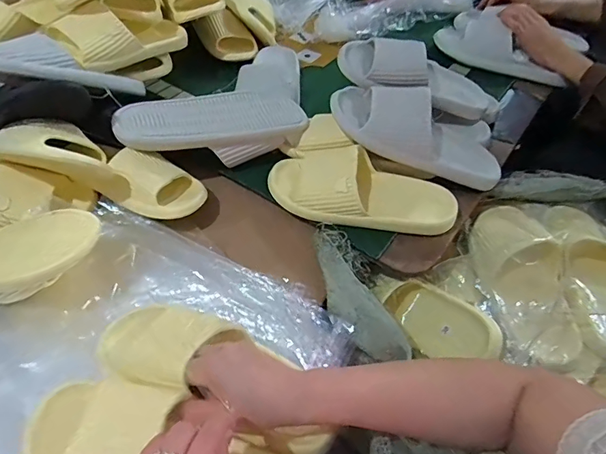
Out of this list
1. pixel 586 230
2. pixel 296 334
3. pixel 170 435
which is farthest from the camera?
pixel 586 230

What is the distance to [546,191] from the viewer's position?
70.4 centimetres

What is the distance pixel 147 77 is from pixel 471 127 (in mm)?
559

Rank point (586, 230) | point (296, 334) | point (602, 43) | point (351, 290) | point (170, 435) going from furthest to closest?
point (602, 43) → point (586, 230) → point (351, 290) → point (296, 334) → point (170, 435)

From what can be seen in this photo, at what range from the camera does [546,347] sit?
521 mm

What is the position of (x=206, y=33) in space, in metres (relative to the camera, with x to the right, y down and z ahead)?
(-0.191, -0.383, 0.868)

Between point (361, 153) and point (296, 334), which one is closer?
point (296, 334)

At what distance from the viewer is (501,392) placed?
0.392m

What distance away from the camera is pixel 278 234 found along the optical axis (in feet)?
2.023

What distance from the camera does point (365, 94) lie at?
2.195ft

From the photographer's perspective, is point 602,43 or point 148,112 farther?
point 602,43

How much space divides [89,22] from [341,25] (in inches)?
19.23

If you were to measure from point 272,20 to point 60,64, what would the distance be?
0.462 meters

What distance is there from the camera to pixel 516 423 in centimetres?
36.8

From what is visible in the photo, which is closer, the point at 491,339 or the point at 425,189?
the point at 491,339

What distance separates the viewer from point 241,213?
642mm

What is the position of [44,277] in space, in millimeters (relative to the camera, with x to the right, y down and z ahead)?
(-279, 54, 472)

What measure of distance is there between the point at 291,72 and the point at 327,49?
0.556 ft

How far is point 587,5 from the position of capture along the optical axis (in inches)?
38.04

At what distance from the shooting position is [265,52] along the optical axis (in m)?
0.860

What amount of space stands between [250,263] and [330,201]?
0.138m

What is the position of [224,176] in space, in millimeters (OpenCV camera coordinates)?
(-123, -80, 690)
